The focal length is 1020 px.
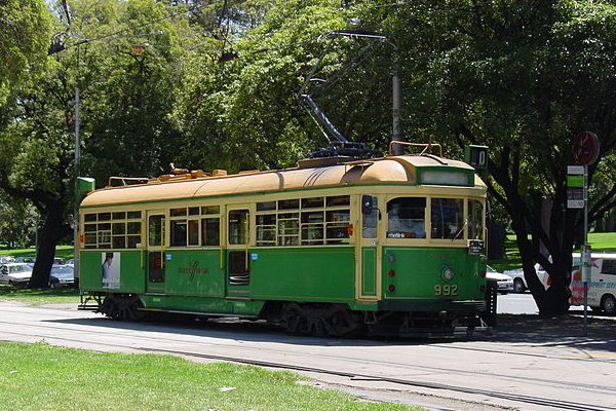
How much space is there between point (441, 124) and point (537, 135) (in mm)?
2122

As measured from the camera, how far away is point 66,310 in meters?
30.8

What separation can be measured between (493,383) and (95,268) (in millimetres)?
15723

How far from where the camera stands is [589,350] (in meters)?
16.9

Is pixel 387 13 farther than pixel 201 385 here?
Yes

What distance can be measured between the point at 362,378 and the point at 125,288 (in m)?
13.0

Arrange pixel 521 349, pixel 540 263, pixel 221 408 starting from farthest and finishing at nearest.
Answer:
pixel 540 263 > pixel 521 349 > pixel 221 408

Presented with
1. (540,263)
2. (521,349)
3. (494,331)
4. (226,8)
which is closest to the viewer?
(521,349)

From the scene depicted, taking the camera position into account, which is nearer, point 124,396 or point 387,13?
point 124,396

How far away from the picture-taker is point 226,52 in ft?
146

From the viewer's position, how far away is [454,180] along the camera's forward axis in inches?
752

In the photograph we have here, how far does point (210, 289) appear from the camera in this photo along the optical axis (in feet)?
72.5

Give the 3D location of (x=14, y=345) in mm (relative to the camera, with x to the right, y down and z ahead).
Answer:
(-4905, 2345, 17062)

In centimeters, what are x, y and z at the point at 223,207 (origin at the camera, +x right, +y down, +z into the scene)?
(-181, 3, 2181)

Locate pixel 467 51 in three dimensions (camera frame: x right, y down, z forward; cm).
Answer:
(333, -320, 2125)

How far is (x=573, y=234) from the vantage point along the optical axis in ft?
84.2

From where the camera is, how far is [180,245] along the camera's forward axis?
23188mm

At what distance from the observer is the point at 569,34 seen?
67.4 feet

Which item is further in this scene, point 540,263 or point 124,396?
point 540,263

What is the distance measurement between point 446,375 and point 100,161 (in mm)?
30110

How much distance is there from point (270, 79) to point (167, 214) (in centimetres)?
923

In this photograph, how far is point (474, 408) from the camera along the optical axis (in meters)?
10.7

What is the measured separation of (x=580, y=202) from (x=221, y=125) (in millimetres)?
18074
